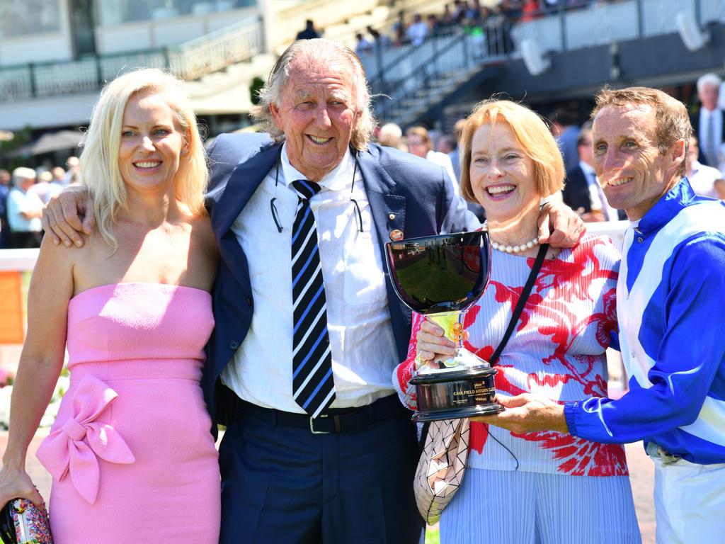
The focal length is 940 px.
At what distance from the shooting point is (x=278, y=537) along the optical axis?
3.08 meters

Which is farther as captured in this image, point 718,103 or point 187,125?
point 718,103

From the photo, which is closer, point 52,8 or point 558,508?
point 558,508

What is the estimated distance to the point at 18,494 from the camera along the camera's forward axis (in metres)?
3.00

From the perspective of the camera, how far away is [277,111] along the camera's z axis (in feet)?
10.6

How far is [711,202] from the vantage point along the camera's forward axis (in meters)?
2.59

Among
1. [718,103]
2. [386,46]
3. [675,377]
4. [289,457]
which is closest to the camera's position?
[675,377]

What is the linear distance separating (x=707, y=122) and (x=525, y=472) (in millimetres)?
9200

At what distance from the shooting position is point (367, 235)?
10.5 ft

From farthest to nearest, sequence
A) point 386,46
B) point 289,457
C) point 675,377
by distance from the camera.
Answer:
point 386,46 > point 289,457 > point 675,377

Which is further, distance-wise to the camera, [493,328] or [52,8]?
[52,8]

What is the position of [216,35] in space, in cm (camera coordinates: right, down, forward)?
(-437, -706, 2803)

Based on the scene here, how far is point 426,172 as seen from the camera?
3389mm

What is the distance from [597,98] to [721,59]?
15735mm

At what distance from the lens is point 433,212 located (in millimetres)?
3340

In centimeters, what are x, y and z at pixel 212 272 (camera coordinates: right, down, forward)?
(-53, 0, 331)

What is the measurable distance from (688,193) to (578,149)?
6.84 meters

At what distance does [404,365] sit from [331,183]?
719 millimetres

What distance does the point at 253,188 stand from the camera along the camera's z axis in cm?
322

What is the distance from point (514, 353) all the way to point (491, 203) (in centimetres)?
46

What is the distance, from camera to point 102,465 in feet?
9.81

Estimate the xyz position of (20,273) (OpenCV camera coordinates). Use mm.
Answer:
(-2401, 12, 6574)

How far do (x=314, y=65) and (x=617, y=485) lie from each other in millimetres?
1633
